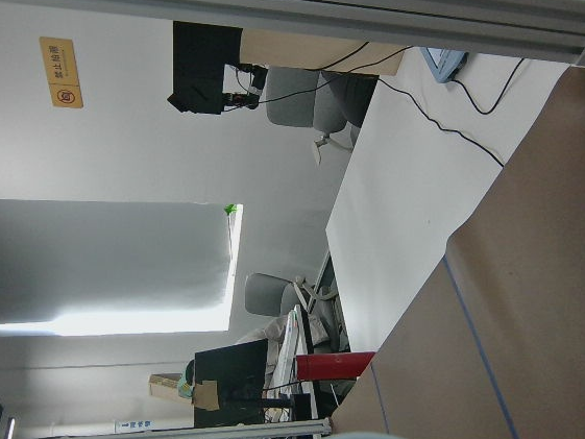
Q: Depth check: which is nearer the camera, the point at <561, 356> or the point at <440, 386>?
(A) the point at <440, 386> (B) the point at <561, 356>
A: B
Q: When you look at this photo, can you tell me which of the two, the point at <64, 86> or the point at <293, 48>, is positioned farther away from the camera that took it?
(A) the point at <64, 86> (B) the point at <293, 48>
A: A
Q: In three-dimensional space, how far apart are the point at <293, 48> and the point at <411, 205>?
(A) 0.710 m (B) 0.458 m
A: B
